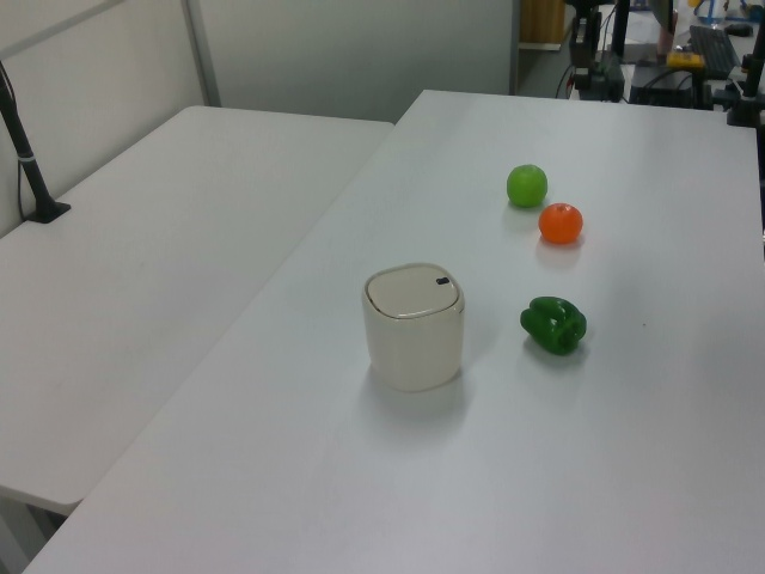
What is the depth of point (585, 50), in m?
1.00
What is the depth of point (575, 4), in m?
0.99
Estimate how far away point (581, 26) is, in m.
1.00
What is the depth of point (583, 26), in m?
1.00
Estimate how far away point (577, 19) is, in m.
0.99
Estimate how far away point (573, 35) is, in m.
1.03
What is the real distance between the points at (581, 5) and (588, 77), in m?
0.12
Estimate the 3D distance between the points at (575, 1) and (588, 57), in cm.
7.8
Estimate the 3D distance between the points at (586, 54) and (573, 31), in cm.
4.5
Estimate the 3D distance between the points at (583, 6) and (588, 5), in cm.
0.6
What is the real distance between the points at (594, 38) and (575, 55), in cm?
3.9
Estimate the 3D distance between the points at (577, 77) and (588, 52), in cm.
6.4
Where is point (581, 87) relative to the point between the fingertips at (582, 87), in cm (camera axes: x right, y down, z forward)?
-0.4, 0.2, -0.6
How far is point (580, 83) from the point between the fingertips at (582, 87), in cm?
1.7
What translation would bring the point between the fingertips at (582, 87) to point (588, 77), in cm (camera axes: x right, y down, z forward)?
0.3, -1.0, -2.0
